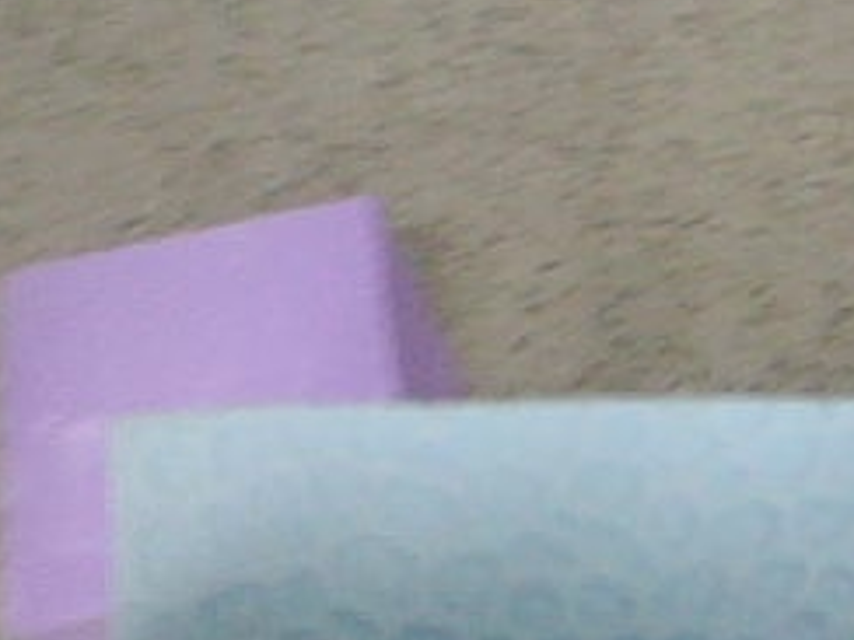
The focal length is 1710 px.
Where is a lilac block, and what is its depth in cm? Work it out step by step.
Pixel: (299, 306)
Opposite edges: (2, 529), (383, 210)
Size in the image = sqrt((383 - 2)^2 + (529 - 210)^2) = 497 px
Physical size: about 7.2 cm
Distance = focal length * physical size / size in the image = 1710 * 7.2 / 497 = 24.8 cm
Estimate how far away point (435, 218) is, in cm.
32.9
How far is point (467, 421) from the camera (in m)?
0.09
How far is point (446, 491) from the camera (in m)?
0.09
